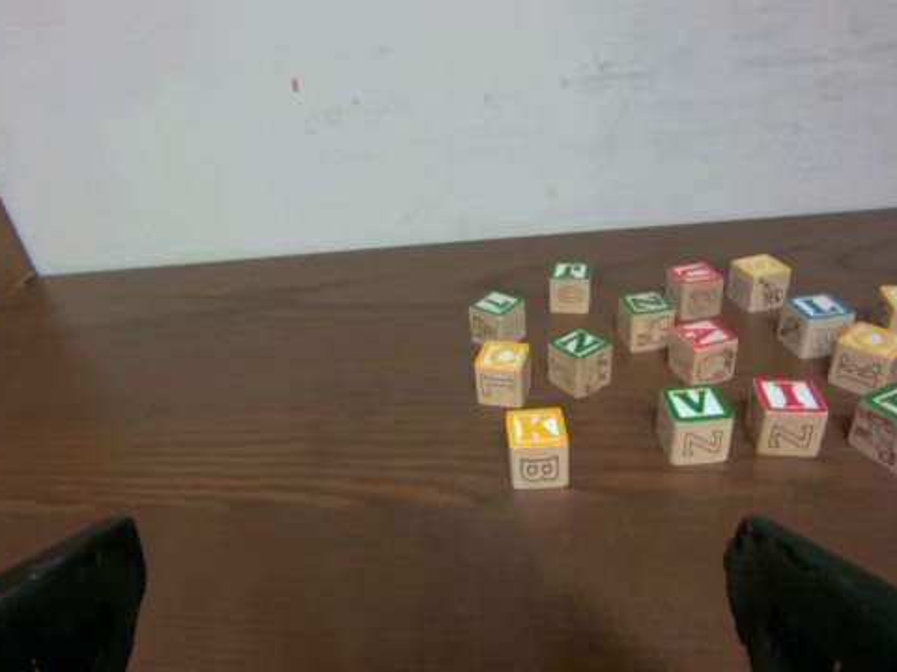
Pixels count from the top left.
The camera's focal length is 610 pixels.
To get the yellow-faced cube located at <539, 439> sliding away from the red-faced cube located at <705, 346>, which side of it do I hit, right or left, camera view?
right
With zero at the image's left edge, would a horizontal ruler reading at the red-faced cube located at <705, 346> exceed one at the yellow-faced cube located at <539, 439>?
yes
